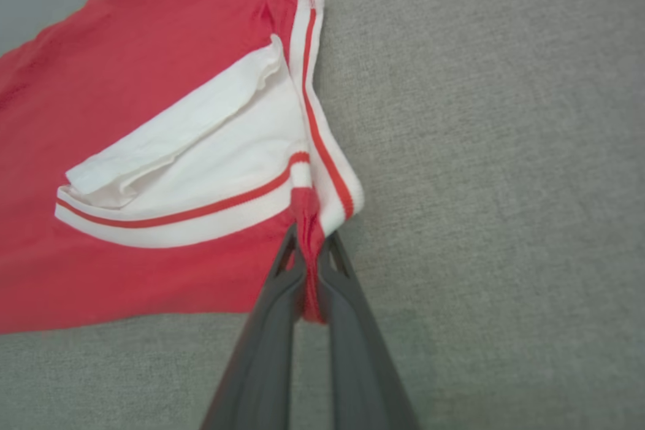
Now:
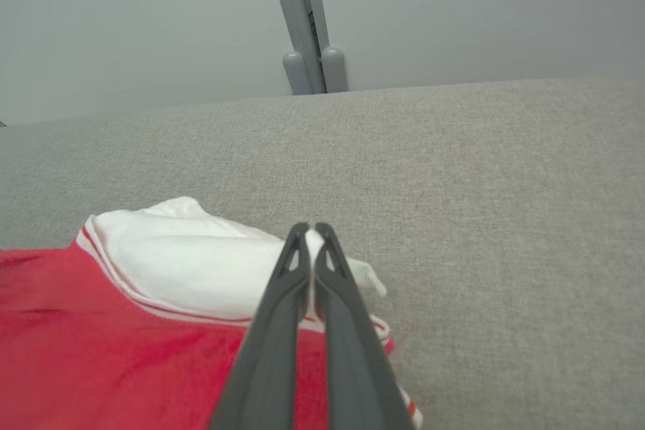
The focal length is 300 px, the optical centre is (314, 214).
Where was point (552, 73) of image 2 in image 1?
out of view
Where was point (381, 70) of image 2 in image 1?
out of view
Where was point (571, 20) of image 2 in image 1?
out of view
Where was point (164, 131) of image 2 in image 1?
out of view
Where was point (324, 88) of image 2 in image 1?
out of view
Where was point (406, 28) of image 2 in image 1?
out of view
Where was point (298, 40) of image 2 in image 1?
out of view
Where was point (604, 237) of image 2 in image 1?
out of view
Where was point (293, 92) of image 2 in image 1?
out of view
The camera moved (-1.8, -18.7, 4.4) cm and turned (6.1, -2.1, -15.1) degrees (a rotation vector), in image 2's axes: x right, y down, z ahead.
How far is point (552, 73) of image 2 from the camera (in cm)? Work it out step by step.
Match in image 1: out of view, so can't triangulate
Depth by eye ~ 46.4 cm
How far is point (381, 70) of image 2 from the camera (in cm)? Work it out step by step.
Match in image 1: out of view, so can't triangulate
Depth by eye ~ 52.1 cm
